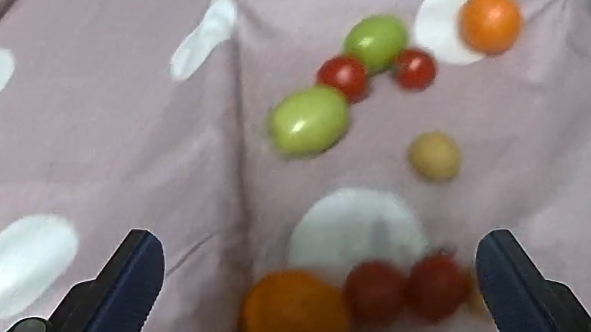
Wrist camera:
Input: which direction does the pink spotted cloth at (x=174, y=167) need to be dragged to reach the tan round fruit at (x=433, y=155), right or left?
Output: Right
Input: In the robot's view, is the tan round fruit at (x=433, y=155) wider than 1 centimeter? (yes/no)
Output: Yes
